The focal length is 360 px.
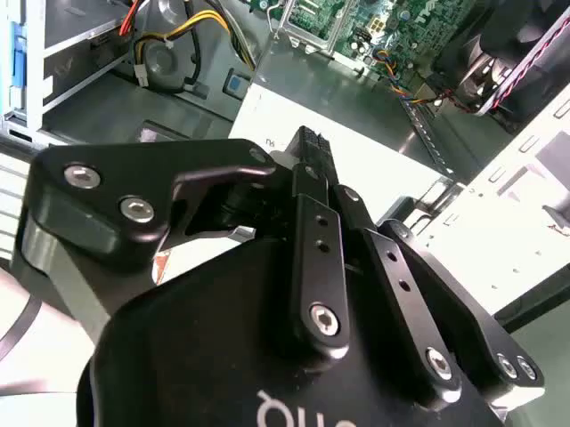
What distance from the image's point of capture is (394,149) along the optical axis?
217mm

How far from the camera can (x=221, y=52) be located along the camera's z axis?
326 mm

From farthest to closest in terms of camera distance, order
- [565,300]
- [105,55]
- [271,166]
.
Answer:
[565,300] > [105,55] > [271,166]

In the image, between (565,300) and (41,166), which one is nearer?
(41,166)

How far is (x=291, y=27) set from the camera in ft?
0.944

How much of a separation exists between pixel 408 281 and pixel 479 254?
450mm

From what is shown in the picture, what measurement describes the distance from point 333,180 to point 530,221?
1.368 feet

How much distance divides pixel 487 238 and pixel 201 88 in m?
0.397

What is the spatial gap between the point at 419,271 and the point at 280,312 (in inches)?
2.45

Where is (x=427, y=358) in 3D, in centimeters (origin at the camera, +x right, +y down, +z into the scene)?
(3.0, 3.0, 7.3)

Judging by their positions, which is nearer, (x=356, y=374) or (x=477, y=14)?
(x=356, y=374)

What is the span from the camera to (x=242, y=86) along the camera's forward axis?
1.124ft

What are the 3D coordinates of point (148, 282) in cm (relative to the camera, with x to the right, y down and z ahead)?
(-2.9, 1.5, 7.6)

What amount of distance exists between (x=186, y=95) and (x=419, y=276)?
0.306 m

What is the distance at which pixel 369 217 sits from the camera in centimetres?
12.7

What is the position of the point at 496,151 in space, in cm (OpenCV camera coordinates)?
(12.0, -3.4, 19.7)

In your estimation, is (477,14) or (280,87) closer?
(280,87)

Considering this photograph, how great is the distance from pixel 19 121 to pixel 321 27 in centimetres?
23.5

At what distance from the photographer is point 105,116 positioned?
0.288 meters

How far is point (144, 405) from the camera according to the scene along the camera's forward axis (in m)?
0.050

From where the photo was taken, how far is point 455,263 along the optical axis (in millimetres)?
489

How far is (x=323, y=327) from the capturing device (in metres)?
0.068

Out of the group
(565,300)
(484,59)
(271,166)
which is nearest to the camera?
(271,166)
